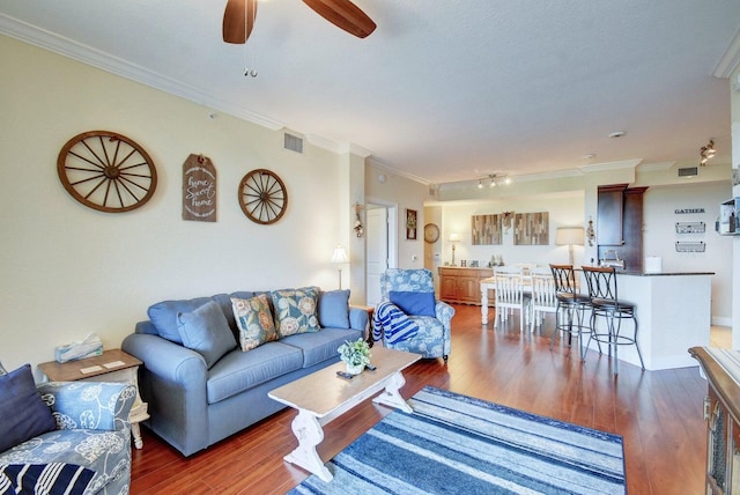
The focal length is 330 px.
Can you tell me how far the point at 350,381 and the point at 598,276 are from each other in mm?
3364

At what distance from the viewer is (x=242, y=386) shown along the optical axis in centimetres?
222

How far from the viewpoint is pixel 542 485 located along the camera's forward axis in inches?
70.1

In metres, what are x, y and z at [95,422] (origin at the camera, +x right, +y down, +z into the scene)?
(-1.23, 0.79, 1.47)

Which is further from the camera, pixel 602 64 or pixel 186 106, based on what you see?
pixel 186 106

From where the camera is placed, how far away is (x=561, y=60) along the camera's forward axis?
2.40m

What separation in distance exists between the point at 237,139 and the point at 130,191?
112 cm

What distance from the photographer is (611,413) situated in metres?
2.55

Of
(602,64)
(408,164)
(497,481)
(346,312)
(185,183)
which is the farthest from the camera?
(408,164)

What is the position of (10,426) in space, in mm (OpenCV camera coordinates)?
(-1449, 721, 1320)

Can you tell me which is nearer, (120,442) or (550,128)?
(120,442)

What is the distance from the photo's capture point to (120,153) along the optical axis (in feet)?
8.21

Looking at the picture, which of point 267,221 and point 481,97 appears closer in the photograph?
point 481,97

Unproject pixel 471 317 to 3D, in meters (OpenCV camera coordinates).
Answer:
(1.86, 1.29, 6.02)

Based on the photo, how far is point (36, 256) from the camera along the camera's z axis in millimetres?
2137

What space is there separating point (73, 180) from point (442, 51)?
2.73 meters

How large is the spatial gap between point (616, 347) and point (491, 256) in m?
3.88

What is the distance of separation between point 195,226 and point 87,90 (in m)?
1.20

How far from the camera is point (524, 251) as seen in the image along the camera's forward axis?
281 inches

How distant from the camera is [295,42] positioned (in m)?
2.19

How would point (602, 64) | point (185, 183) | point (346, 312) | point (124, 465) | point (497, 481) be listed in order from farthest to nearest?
point (346, 312) → point (185, 183) → point (602, 64) → point (497, 481) → point (124, 465)

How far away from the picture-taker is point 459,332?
4.95 m

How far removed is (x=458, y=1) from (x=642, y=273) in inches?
138
